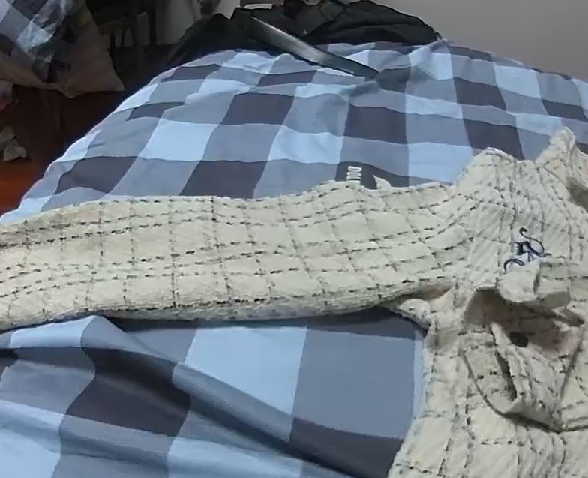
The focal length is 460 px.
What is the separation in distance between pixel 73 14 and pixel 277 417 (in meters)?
1.253

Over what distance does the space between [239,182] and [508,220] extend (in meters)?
0.268

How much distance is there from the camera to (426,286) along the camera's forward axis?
0.332 metres

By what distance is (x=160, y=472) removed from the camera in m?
0.245

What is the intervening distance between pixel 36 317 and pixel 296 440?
0.224 metres

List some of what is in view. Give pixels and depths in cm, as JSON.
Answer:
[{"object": "bed", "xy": [185, 431], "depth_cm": 26.5}]

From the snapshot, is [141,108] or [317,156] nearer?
[317,156]

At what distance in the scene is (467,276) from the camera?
348 mm

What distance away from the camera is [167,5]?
202.5 cm

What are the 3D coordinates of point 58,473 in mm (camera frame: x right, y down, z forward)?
(-154, 141, 240)

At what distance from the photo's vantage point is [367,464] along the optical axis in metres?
0.245

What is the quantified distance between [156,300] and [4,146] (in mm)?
1754

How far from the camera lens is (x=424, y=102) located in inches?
25.01

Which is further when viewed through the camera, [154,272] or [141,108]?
[141,108]

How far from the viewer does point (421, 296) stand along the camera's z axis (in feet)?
1.094

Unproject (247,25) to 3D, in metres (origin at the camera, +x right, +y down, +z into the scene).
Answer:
(-0.088, -0.405, 0.798)

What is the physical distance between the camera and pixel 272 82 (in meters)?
0.681

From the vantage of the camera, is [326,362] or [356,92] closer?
[326,362]
